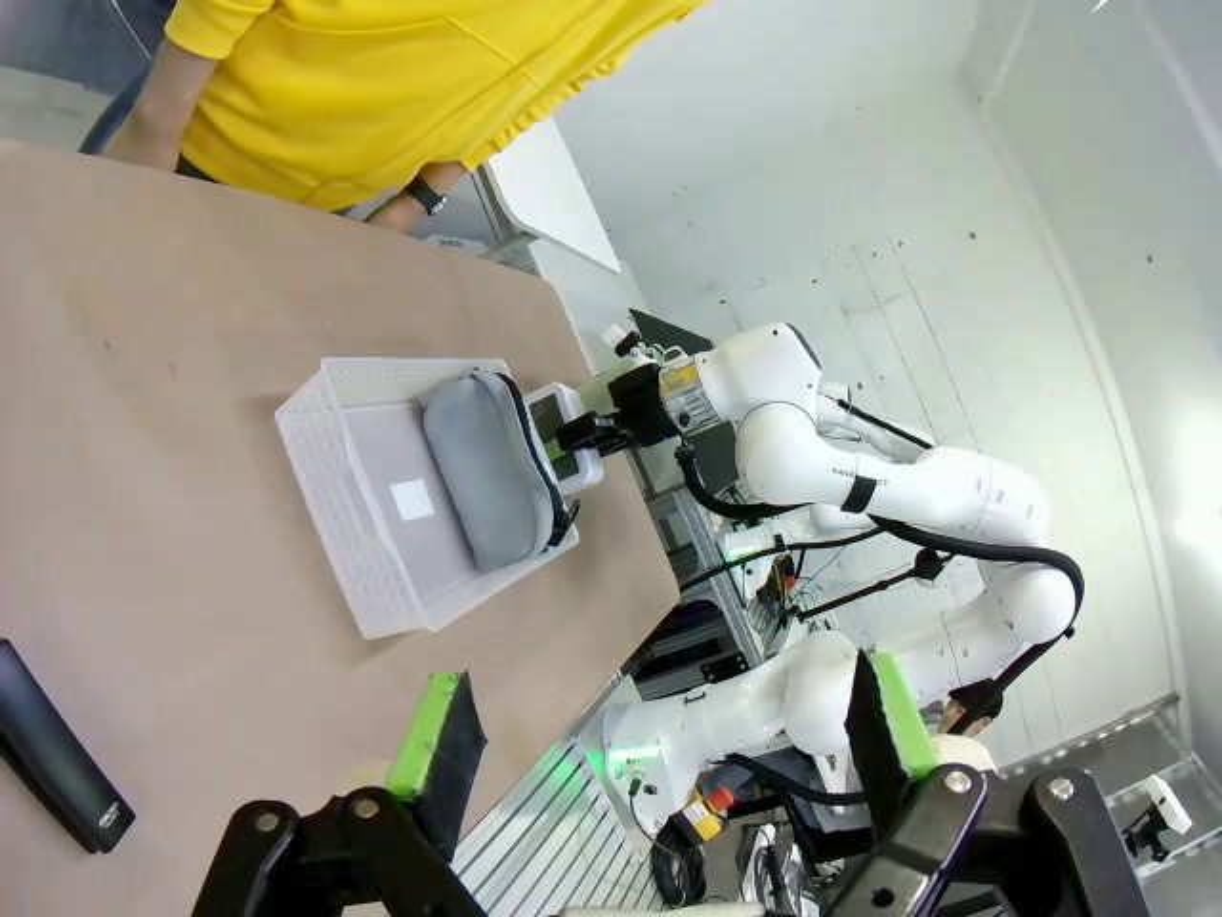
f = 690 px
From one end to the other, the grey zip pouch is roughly 18.7 centimeters.
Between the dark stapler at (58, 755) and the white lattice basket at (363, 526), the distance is 27.8 centimeters.
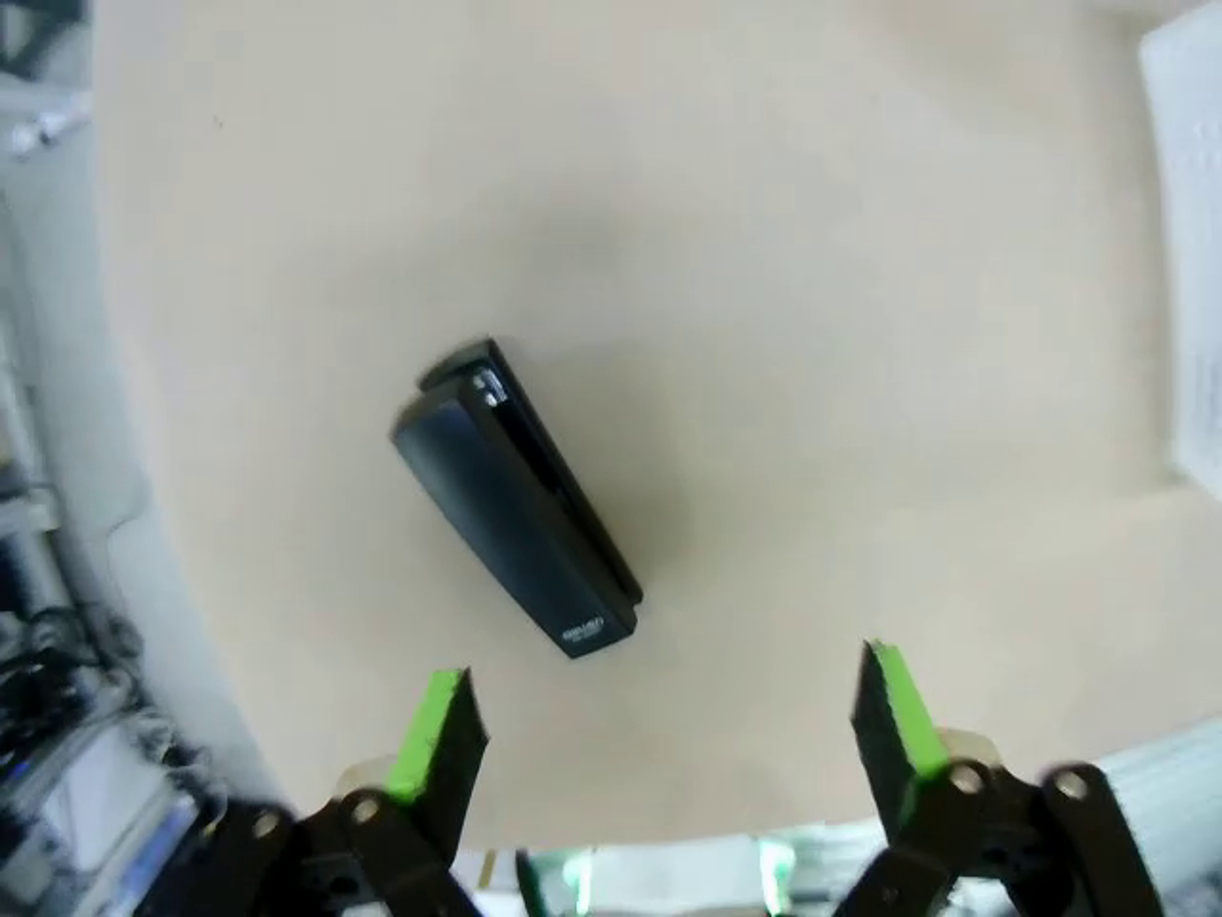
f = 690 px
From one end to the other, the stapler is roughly 12.1 centimeters.
